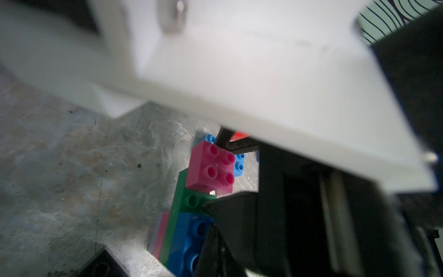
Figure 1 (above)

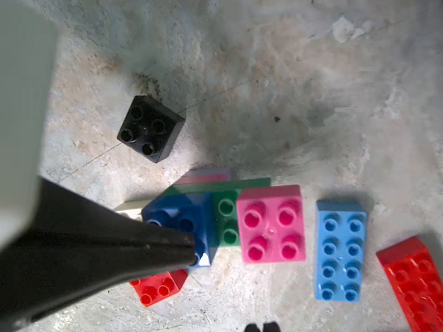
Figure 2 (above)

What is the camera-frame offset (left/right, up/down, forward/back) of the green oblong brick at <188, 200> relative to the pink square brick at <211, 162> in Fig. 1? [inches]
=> left by 0.6, then down by 1.0, then back by 0.0
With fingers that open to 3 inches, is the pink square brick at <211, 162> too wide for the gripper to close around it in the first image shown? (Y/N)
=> N.
